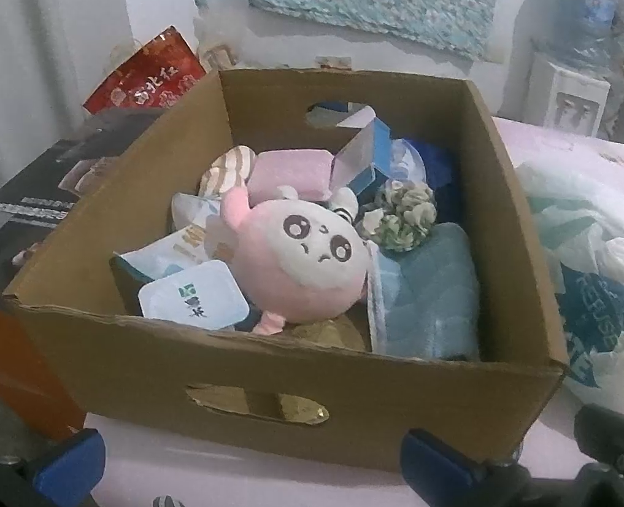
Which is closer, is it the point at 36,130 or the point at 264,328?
the point at 264,328

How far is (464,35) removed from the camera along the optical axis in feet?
5.52

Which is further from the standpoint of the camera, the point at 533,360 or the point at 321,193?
the point at 321,193

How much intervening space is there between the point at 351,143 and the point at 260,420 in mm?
322

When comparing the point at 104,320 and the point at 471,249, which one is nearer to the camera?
the point at 104,320

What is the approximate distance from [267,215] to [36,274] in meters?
0.15

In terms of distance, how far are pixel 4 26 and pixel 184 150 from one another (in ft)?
3.64

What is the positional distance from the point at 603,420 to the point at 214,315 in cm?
21.0

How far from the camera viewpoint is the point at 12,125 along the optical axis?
112.7 cm

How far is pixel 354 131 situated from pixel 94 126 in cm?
52.3

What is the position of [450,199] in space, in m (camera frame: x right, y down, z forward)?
(0.126, -0.052, 0.412)

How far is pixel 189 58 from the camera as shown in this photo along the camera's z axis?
1.42 metres

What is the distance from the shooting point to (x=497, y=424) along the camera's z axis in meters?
0.20

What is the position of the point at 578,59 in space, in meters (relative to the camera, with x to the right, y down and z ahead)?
(1.025, -0.781, 1.454)

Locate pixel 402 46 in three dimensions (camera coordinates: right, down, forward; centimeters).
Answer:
(39.0, -86.6, 177.6)

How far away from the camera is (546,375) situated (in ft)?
0.57

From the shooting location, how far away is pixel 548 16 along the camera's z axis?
1.52 meters

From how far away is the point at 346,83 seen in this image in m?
0.47

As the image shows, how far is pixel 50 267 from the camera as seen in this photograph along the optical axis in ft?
0.77

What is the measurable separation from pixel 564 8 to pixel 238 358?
6.097ft

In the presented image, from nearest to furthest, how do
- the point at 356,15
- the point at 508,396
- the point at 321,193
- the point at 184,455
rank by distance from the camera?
1. the point at 508,396
2. the point at 184,455
3. the point at 321,193
4. the point at 356,15

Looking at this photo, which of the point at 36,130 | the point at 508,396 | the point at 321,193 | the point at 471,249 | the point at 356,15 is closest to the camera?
the point at 508,396

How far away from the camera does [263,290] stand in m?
0.29
